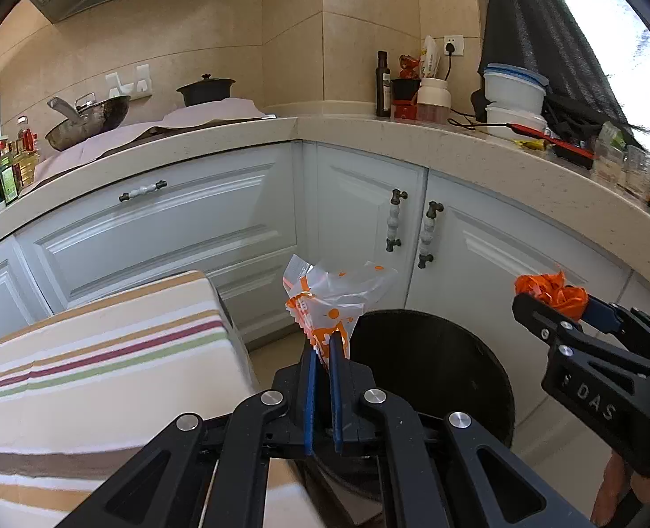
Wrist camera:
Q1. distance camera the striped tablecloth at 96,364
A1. Around 20.4 centimeters.

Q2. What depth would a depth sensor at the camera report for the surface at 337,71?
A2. Around 67.4 centimeters.

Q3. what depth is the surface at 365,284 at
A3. Around 16.1 centimeters.

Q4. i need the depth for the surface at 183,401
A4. Around 18.6 centimeters.

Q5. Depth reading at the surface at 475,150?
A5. Around 28.2 centimeters.

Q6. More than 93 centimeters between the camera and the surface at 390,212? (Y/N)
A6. N.

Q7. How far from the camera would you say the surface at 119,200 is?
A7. Around 46.2 centimeters.

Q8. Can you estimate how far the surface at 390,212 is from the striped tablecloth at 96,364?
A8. Around 47.9 centimeters.

